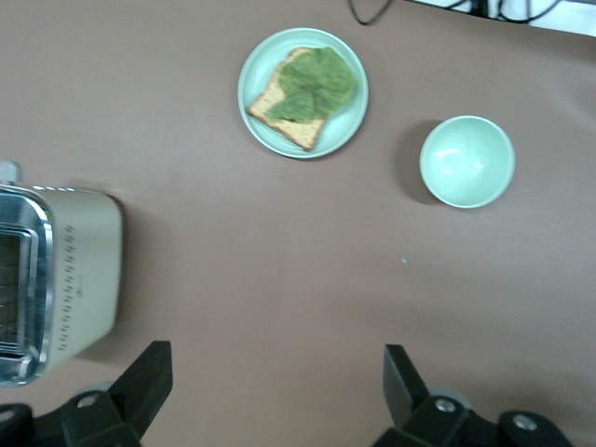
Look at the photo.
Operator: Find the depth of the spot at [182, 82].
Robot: 59.0 cm
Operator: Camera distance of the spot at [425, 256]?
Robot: 59.8 cm
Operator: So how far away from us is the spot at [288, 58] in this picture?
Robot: 56.8 cm
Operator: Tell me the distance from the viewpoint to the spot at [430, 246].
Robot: 59.6 cm
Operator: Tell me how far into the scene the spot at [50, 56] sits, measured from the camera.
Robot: 59.3 cm
